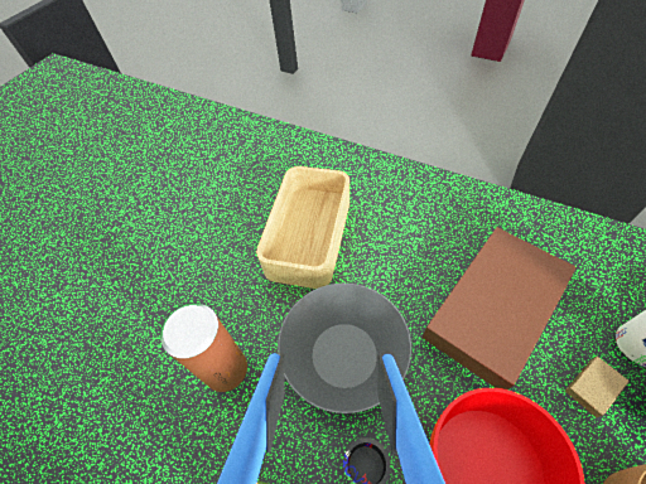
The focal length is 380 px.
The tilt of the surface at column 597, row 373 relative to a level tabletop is 0°.
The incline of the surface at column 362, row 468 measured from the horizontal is 0°.
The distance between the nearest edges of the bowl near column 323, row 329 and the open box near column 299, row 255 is 2.4 cm.
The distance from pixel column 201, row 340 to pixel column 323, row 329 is 17.4 cm.
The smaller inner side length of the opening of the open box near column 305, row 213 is 8.7 cm.
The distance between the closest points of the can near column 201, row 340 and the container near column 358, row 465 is 14.1 cm.
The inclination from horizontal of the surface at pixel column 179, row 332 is 0°.
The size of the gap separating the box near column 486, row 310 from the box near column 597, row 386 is 5.1 cm.
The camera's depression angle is 55°.
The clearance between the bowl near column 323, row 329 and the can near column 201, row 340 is 4.4 cm.
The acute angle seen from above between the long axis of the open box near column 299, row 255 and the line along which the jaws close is 78°.
